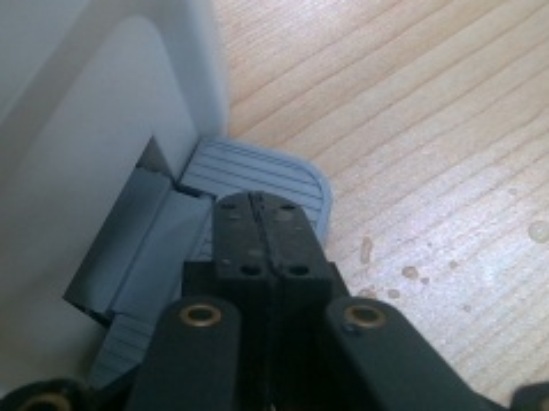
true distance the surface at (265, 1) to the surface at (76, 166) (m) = 0.12
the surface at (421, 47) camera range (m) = 0.16
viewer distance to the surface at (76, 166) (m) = 0.09
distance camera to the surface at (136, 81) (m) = 0.10
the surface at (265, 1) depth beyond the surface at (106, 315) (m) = 0.08
